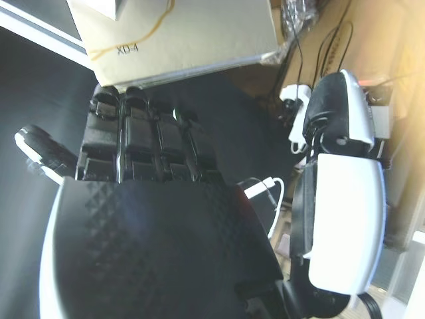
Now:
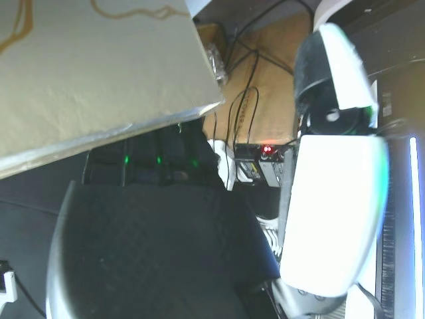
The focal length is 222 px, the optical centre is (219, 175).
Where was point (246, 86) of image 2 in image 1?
[339, 22]
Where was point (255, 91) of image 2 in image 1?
[350, 27]
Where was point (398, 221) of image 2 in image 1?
out of view
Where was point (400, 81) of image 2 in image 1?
out of view
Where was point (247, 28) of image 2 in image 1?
out of view
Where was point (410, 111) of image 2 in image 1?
out of view
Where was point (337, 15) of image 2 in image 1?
out of view
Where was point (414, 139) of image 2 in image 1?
out of view
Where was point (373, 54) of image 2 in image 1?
out of view
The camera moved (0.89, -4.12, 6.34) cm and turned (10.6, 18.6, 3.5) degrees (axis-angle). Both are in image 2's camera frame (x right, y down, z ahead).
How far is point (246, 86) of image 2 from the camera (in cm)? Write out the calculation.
Match in image 1: (339, 22)
Lens distortion: too large to triangulate
Depth by eye ~ 66.7 cm
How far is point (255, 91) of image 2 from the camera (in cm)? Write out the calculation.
Match in image 1: (350, 27)
Lens distortion: too large to triangulate
Depth by eye ~ 63.9 cm
